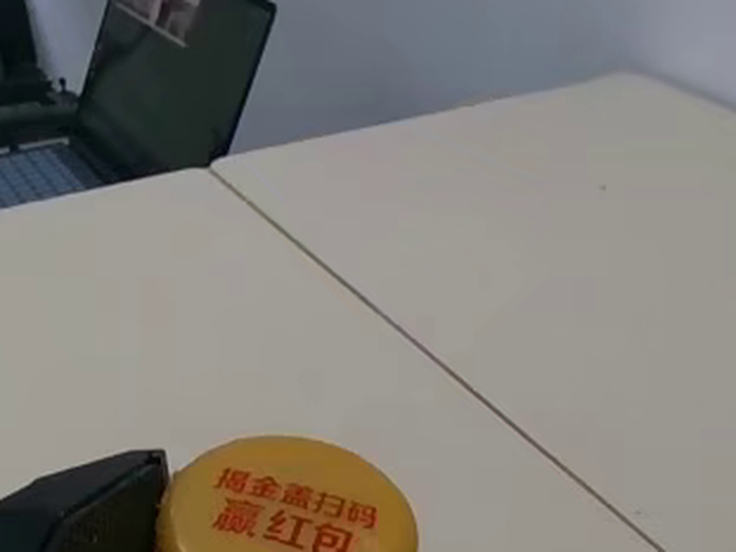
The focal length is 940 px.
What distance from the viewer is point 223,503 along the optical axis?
9.2 centimetres

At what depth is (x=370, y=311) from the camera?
1.643 feet

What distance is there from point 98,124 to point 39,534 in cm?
102.7

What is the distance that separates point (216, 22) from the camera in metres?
0.975

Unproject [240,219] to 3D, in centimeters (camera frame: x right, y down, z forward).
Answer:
(-8.1, -3.5, 60.7)

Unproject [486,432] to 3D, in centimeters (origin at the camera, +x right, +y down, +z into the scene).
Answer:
(5.3, 6.9, 40.6)

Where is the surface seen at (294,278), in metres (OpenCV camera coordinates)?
(-0.041, 0.002, 0.535)

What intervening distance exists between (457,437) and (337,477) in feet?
1.010

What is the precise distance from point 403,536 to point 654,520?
28.8cm

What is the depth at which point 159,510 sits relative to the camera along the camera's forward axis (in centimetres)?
8.9

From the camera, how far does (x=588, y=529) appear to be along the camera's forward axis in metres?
0.351

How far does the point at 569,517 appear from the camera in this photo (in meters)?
0.357

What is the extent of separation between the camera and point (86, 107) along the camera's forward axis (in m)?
1.059

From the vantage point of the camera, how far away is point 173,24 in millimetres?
1010

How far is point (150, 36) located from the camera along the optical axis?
1028mm

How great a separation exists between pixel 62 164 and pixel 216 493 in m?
0.948
